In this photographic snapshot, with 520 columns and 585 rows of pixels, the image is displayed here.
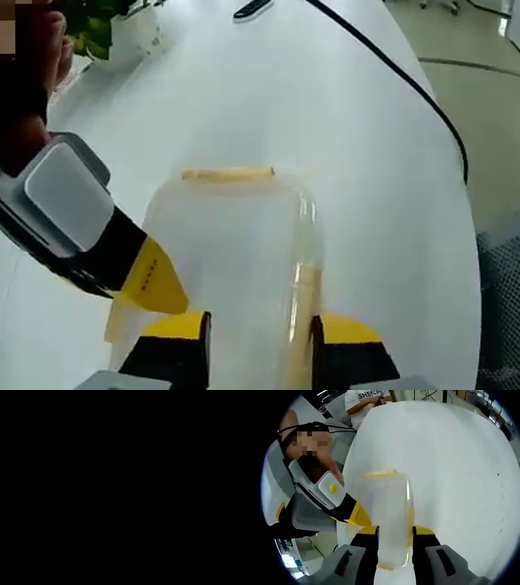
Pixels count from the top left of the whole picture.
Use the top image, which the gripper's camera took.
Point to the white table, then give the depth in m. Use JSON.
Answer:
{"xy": [280, 90], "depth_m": 0.317}

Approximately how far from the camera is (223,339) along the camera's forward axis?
0.610 feet

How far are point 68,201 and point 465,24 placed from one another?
3106mm

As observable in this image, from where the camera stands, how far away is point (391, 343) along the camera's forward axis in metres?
0.155

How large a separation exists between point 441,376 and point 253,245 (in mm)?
186

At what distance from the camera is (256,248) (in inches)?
8.62

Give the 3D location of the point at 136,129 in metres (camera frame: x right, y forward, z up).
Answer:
(-0.180, 0.356, 0.093)

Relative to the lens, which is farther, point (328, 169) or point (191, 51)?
point (191, 51)

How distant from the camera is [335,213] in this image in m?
0.217

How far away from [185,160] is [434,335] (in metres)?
0.291

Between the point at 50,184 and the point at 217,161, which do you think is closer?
the point at 50,184

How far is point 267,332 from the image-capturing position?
182 millimetres

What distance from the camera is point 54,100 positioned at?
60.2 centimetres

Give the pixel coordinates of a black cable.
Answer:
(368, 42)

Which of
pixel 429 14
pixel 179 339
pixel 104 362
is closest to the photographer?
pixel 179 339

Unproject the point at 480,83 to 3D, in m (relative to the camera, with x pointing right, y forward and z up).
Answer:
(1.496, 1.258, 0.745)

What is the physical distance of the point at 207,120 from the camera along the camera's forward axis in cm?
32.0

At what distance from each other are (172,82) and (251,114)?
18.8 centimetres

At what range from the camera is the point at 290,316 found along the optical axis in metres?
0.184
